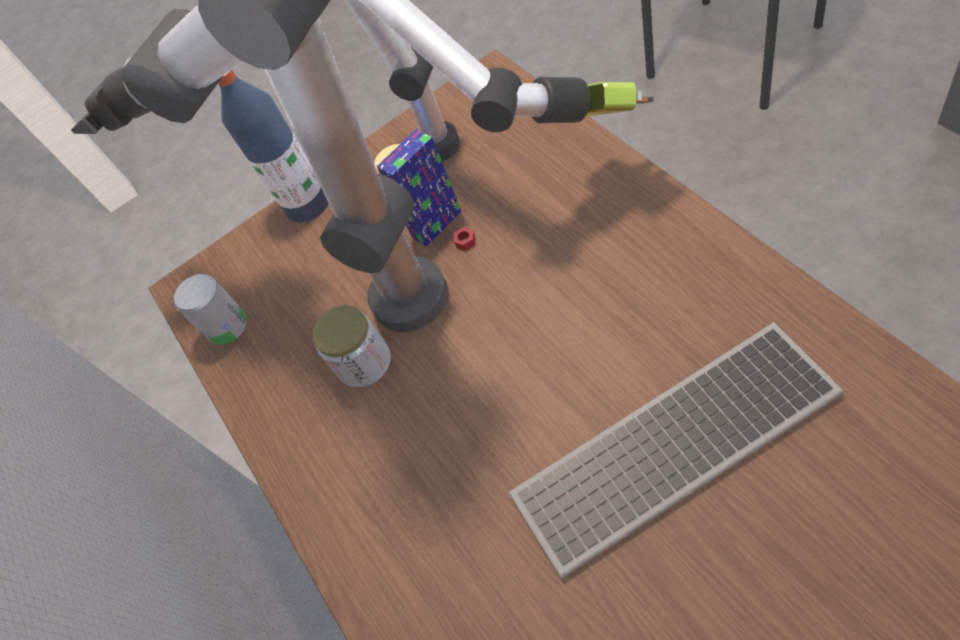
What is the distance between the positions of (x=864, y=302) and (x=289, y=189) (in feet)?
4.64

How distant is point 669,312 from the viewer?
1.12 m

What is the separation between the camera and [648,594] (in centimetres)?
92.6

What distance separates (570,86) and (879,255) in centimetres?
125.8

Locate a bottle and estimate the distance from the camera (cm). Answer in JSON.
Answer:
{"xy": [271, 148], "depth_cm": 124.9}

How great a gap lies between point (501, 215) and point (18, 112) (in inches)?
73.57

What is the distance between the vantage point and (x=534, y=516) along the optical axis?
3.253ft

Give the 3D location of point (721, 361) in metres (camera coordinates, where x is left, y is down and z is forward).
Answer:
(-0.329, 0.057, 1.047)

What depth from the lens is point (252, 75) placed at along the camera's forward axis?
3.00 meters

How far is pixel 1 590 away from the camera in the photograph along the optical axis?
73.6 cm

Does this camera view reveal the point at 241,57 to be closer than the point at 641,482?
Yes

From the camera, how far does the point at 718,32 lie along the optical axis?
2.52 m

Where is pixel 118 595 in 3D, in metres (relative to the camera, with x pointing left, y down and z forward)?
(0.440, 0.335, 0.936)

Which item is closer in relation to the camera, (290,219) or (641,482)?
(641,482)

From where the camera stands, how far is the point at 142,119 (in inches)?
118.76

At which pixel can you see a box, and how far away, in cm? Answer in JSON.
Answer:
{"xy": [422, 185], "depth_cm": 121.1}

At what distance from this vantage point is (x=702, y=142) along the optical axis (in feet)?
7.51

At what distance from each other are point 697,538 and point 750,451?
130 mm

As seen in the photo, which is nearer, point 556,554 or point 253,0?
point 253,0
